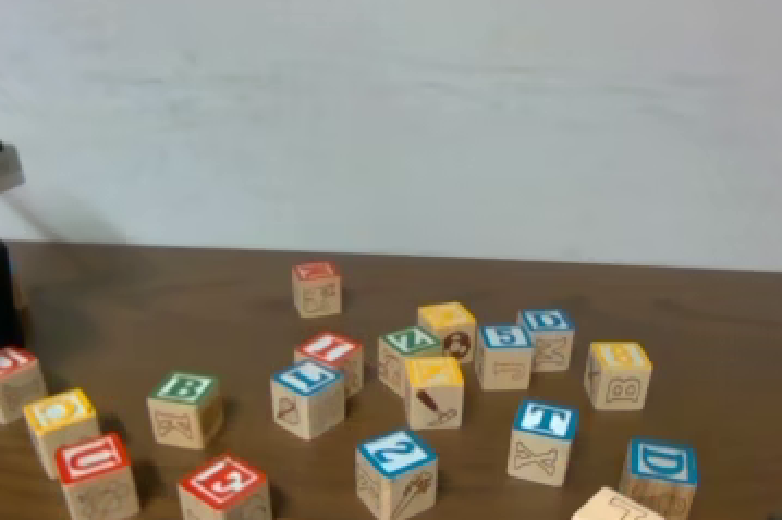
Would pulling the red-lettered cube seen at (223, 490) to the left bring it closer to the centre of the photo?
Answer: no
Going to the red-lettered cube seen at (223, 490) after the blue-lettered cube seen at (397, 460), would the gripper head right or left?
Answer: left
